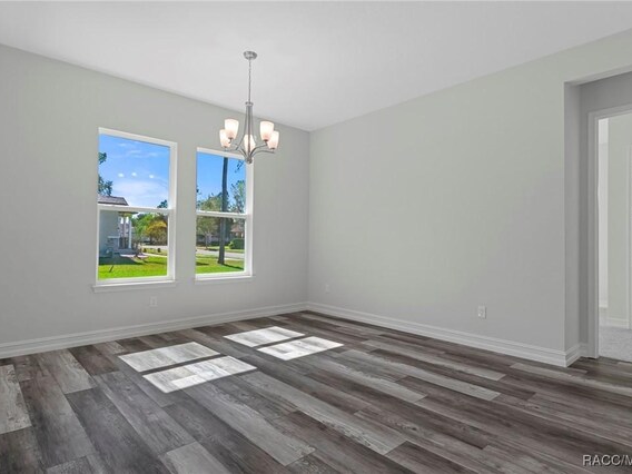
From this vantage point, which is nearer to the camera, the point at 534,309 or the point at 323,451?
the point at 323,451

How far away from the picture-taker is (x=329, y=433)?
2.22 metres

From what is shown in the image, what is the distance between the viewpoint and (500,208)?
154 inches

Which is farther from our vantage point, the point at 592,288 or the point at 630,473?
the point at 592,288

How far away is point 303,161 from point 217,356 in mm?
3463

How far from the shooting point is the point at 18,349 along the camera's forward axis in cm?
353

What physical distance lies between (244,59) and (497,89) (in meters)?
2.57

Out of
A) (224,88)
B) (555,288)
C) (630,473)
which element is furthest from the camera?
(224,88)

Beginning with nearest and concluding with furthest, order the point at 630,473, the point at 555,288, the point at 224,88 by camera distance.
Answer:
the point at 630,473
the point at 555,288
the point at 224,88

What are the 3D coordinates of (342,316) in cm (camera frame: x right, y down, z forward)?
(38, 115, 553)

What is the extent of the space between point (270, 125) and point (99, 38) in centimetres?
169

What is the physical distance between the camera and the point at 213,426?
2286mm

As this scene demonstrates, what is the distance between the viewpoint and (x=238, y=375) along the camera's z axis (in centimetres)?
314

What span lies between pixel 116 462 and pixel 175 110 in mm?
3874

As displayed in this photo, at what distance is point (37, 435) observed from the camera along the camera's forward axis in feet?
7.04

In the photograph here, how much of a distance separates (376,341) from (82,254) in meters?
3.26

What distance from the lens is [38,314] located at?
144 inches

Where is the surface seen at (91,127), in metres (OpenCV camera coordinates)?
(-2.37, -1.16, 3.99)

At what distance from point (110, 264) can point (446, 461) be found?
384cm

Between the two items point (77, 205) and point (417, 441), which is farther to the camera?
point (77, 205)

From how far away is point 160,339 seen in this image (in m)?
4.17

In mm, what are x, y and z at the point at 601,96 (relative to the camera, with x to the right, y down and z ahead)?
(2711, -1338, 3685)

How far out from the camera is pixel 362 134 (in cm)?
533
